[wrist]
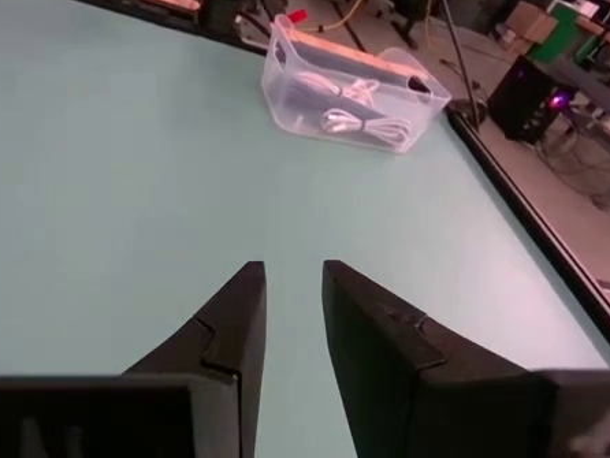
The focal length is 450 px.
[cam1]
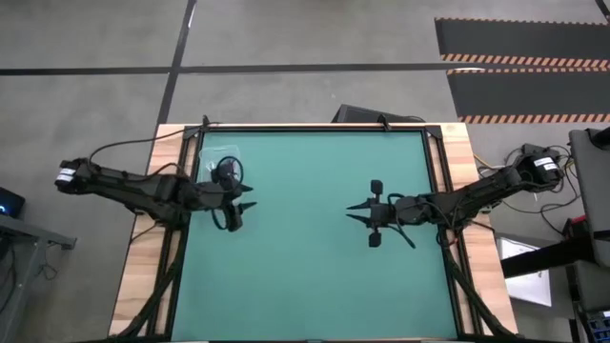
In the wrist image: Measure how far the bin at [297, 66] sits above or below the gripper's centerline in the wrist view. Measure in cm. The bin at [297, 66] is 3.1 cm up.
